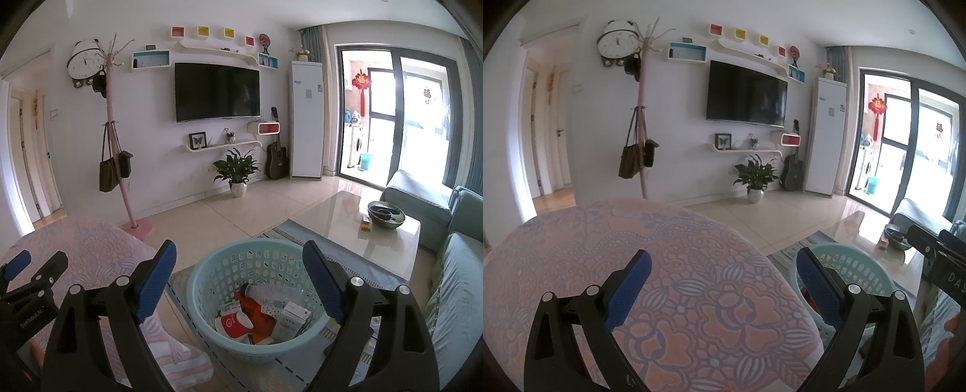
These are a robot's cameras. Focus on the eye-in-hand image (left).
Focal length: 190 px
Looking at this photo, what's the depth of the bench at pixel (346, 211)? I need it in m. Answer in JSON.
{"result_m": 0.981}
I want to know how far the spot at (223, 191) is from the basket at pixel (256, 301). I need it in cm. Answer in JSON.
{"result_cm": 189.2}
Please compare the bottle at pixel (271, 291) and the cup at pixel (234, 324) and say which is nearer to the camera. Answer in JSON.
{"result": "cup"}
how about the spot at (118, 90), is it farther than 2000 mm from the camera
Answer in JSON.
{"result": false}
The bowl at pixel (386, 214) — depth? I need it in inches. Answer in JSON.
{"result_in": 31.0}
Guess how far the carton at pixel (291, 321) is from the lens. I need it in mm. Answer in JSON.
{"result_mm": 295}
